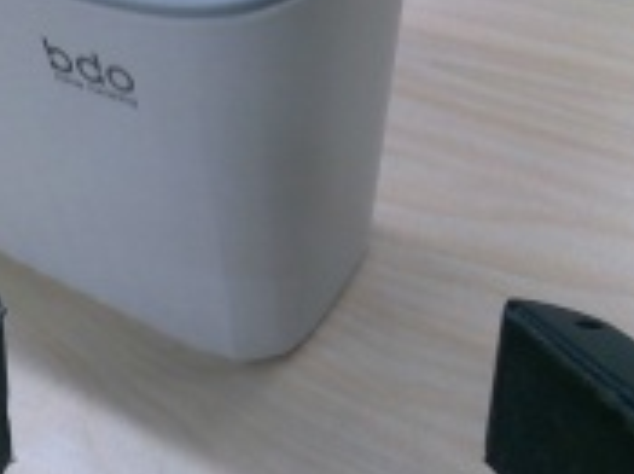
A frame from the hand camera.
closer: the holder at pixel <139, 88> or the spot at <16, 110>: The holder at pixel <139, 88>
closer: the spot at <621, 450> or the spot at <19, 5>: The spot at <621, 450>
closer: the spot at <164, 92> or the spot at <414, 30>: The spot at <164, 92>
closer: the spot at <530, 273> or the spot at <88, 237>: The spot at <88, 237>
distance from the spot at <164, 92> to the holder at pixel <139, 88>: 5 mm
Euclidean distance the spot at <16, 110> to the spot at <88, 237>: 39 mm
